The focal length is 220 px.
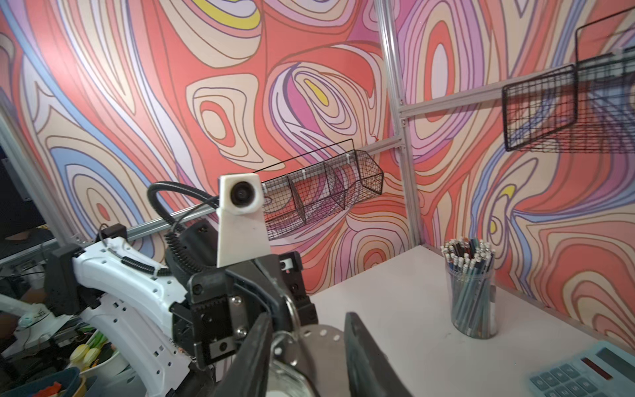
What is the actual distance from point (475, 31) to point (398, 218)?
0.55m

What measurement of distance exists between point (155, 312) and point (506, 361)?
0.62m

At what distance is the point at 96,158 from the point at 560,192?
1.07 meters

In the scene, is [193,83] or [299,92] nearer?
[193,83]

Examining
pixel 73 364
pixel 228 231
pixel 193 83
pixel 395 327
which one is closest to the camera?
pixel 228 231

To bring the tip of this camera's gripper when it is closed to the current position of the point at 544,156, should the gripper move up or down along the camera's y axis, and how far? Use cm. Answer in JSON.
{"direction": "up", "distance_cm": 12.8}

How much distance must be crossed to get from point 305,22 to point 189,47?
333 mm

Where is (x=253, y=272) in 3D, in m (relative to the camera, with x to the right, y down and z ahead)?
(-0.041, 0.052, 0.170)

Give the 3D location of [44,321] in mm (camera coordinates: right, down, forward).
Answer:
(-1082, 475, 913)

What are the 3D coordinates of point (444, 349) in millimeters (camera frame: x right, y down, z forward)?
(294, 301, 473)

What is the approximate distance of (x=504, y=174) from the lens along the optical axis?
524 mm

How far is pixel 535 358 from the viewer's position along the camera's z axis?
0.41m

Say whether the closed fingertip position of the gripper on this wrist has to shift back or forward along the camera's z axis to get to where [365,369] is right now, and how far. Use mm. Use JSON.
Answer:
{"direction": "back", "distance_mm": 28}

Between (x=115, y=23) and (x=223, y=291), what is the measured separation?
0.72 metres

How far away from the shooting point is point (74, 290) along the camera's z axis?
32.5 centimetres

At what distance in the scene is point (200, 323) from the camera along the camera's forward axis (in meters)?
0.18

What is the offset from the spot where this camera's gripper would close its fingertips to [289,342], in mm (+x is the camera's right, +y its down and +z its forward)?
(-10, 19, 20)

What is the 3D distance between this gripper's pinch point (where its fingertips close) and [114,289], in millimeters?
360

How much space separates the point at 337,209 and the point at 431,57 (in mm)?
490

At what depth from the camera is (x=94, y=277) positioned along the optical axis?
318mm

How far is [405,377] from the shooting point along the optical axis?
1.461 ft

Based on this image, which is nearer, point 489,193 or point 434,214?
point 489,193

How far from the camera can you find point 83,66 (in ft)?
1.79

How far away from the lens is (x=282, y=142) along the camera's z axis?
2.265 ft

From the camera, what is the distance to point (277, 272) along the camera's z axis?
162mm

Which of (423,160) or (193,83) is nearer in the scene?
(193,83)

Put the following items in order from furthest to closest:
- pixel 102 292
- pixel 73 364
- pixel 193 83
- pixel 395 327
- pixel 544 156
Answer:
pixel 73 364, pixel 193 83, pixel 395 327, pixel 544 156, pixel 102 292
